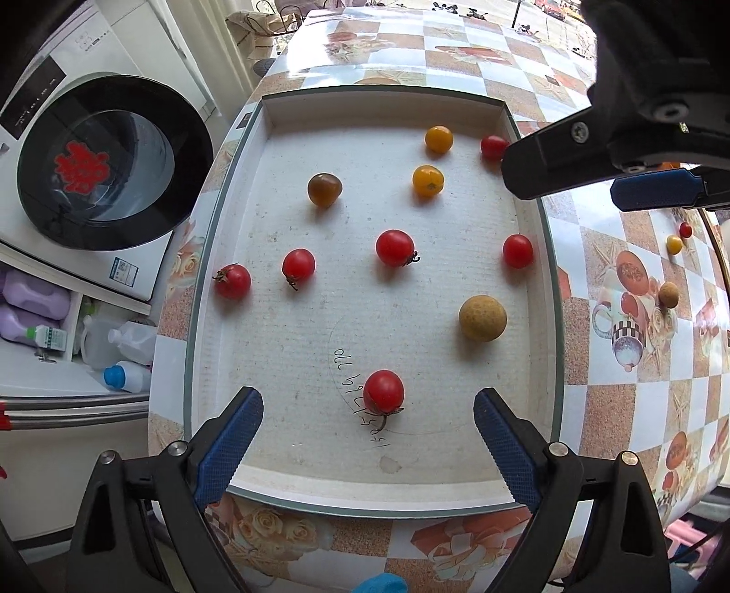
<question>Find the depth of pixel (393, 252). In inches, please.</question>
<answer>By my estimate, pixel (393, 252) is 6.2 in from the camera.</answer>
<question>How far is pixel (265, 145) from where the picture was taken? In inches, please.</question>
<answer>Relative to the camera, pixel (265, 145) sits at a depth of 8.0 in.</answer>
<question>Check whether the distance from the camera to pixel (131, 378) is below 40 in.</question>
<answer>yes</answer>
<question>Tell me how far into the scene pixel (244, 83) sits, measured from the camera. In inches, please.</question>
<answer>The distance from the camera to pixel (244, 83) is 27.7 in.</answer>
